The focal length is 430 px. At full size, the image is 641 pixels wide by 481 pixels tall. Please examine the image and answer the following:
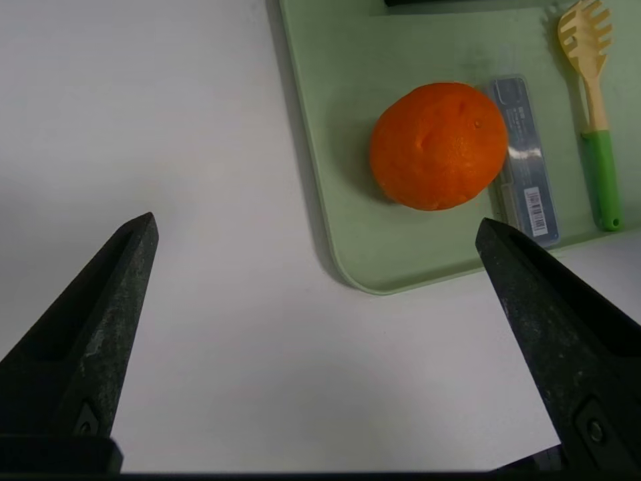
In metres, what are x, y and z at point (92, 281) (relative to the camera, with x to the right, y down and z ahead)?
(-0.048, 0.009, 0.086)

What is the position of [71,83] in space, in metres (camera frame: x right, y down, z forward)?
(-0.146, -0.092, 0.239)

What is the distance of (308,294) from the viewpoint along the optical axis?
10.90 inches

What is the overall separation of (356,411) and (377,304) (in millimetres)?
71

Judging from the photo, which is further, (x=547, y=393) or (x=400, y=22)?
(x=400, y=22)

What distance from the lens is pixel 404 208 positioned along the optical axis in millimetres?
300

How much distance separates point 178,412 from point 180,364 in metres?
0.028

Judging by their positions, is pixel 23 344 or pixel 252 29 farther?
pixel 252 29

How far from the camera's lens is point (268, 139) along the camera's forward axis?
0.902ft

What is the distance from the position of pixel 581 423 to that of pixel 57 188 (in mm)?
257

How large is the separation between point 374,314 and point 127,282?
21.8 centimetres

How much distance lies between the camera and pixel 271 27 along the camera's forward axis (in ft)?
0.921

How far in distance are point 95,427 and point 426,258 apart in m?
0.257

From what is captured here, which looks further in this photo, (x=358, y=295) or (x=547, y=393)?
(x=358, y=295)

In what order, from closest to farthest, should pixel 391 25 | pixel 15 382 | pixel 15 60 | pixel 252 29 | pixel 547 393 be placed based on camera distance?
1. pixel 15 382
2. pixel 547 393
3. pixel 15 60
4. pixel 252 29
5. pixel 391 25

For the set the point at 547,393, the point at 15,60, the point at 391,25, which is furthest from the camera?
the point at 391,25

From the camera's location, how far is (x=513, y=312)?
10.8 centimetres

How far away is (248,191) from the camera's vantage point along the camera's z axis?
0.881 ft

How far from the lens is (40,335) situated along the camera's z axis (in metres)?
0.072

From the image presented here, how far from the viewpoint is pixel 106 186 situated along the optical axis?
0.793 feet

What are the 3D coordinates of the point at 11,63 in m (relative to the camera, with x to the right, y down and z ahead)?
(-0.177, -0.101, 0.229)

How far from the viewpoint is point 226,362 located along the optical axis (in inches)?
10.14

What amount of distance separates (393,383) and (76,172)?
0.239 metres
